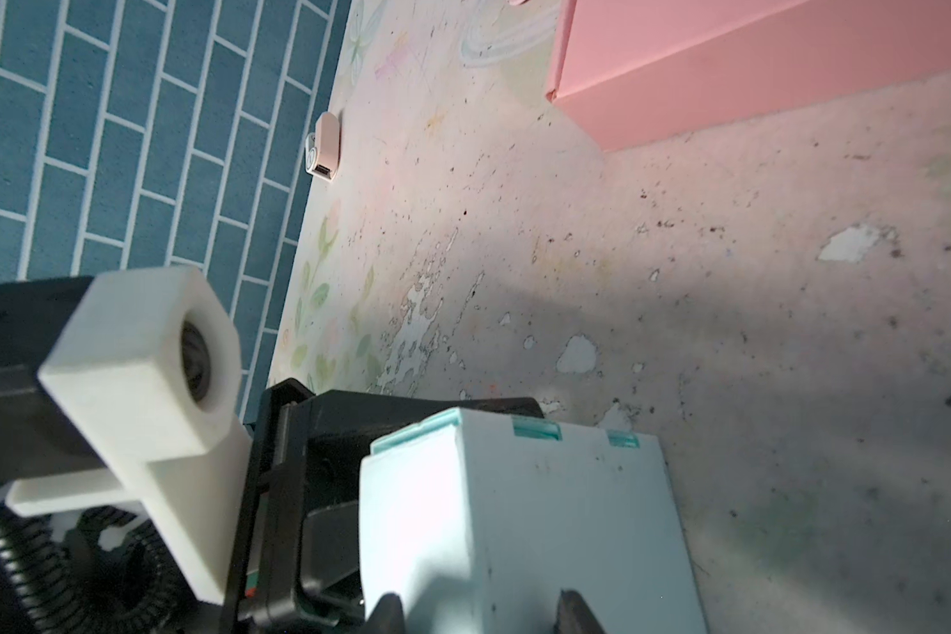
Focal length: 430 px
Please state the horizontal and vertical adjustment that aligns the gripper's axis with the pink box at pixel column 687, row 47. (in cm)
right: 6.9 cm and up: 11.0 cm
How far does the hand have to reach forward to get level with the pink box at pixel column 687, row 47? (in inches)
4.0 in
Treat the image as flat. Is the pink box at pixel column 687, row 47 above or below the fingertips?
above
